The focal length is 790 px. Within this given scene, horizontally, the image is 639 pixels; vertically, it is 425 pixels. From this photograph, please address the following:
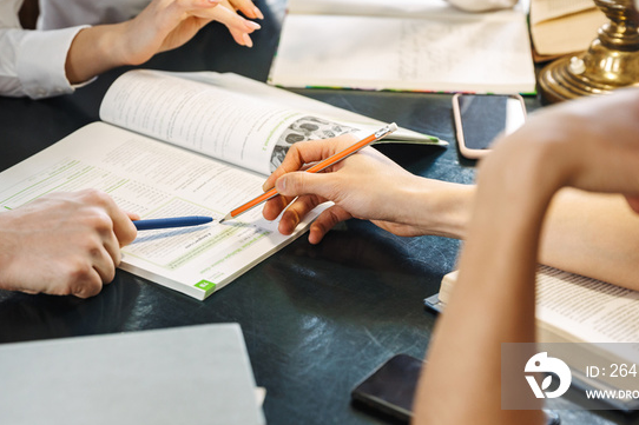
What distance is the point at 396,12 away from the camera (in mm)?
1643

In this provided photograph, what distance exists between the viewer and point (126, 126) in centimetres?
122

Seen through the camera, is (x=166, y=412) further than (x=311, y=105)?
No

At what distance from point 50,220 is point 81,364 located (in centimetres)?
30

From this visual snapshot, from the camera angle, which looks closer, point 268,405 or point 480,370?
point 480,370

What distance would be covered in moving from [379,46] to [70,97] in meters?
0.58

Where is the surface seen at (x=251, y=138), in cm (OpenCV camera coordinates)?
(-10, -11, 111)

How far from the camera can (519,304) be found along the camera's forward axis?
63cm

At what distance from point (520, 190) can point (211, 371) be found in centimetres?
29

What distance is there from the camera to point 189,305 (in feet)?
2.87

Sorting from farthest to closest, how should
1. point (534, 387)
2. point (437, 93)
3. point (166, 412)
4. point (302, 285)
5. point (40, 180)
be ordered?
point (437, 93), point (40, 180), point (302, 285), point (534, 387), point (166, 412)

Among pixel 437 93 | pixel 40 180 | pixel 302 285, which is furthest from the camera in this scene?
pixel 437 93

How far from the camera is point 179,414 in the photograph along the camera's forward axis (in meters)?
0.60

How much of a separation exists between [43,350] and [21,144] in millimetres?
635

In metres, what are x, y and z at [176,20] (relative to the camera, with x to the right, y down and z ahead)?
(-0.24, -0.32, 1.31)

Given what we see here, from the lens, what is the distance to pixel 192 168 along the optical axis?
1128 mm

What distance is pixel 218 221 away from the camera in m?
1.01

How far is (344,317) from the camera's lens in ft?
2.81

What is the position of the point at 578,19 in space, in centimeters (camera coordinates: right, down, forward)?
(49, -36, 148)

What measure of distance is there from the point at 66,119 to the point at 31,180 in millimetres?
218

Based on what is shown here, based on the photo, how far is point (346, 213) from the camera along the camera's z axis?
1014 millimetres

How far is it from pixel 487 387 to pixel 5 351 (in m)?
0.40
